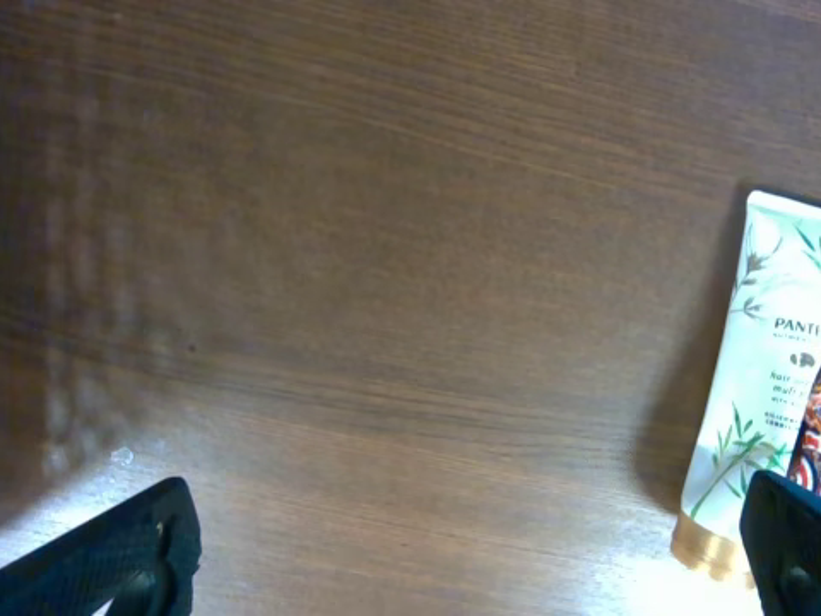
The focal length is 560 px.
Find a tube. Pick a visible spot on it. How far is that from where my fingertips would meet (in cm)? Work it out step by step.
Where the fingertips would meet: at (469, 506), depth ≈ 9.5 cm
Tube: at (777, 385), depth ≈ 30.1 cm
Ahead = object depth − fingertip depth = 30.1 − 9.5 = 20.6 cm
Right of the fingertips ≈ 16.6 cm
Down from the fingertips ≈ 0.8 cm
Total distance = √(ahead² + right² + down²) = √(20.6² + 16.6² + 0.8²) = 26.5 cm
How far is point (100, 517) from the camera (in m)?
0.077
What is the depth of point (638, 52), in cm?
29.6
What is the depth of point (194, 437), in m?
0.340
